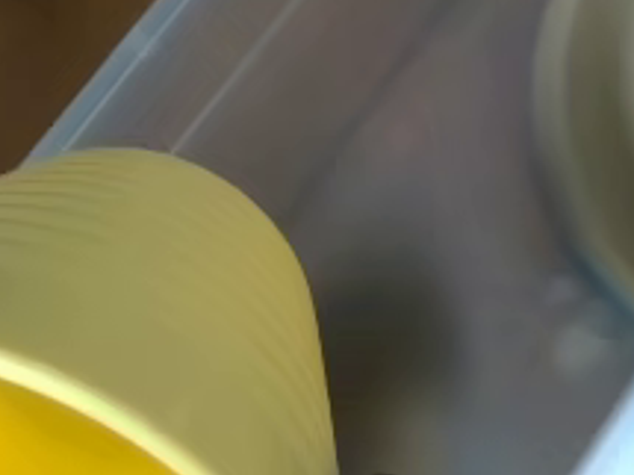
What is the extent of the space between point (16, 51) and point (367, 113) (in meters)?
0.15

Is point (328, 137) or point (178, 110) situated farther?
point (328, 137)

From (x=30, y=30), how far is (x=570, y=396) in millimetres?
266

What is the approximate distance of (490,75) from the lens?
1.214 feet

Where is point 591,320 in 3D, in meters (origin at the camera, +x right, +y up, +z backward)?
(0.098, -0.029, -0.342)

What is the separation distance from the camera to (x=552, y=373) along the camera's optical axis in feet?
1.12

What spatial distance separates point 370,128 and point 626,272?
139 mm

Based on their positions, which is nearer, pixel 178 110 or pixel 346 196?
pixel 178 110

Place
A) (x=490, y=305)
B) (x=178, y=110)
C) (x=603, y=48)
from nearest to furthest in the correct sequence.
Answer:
(x=178, y=110) < (x=603, y=48) < (x=490, y=305)

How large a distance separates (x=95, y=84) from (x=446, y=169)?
0.16m

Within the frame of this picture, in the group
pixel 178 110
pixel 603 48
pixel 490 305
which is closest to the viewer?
pixel 178 110

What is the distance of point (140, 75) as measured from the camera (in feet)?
0.82

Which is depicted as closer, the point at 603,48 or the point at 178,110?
the point at 178,110

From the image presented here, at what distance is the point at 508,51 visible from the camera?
37.1 cm

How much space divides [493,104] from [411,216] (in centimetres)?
5.4

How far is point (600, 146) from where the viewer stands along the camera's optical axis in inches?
11.78

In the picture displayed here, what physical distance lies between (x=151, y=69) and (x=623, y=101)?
0.16 metres

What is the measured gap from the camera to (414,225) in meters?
0.36

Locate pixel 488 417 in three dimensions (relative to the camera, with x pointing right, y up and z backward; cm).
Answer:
(6.1, -6.3, -34.0)

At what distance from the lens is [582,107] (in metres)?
0.29

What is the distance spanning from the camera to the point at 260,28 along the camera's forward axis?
0.28m

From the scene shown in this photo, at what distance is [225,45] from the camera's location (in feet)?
0.89

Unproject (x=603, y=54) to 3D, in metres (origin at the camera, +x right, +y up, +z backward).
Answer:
(0.092, 0.059, -0.304)
